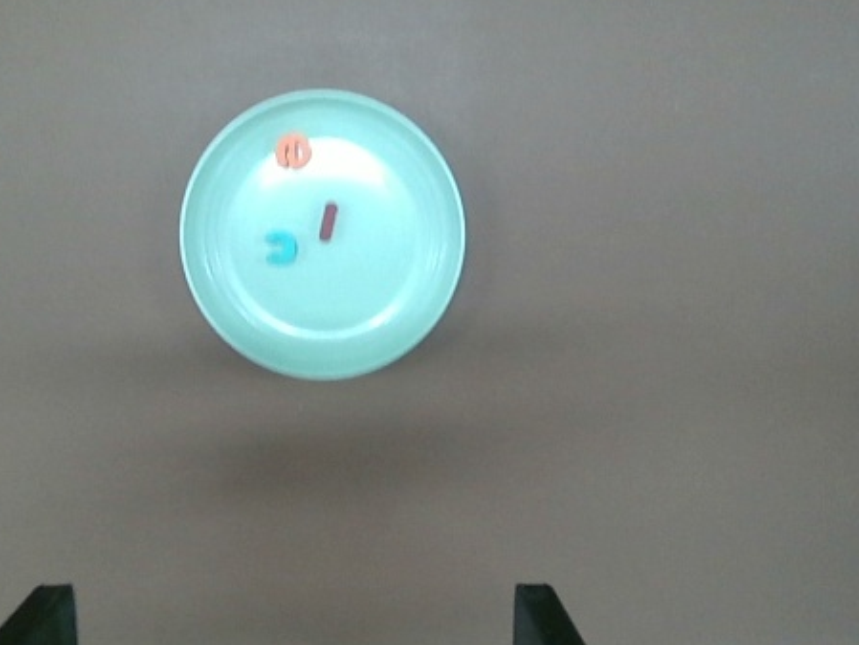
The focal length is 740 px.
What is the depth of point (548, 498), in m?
0.572
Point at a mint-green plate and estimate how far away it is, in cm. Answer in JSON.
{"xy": [314, 307], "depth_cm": 53.9}
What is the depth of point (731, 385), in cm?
56.0
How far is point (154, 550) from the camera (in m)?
0.575
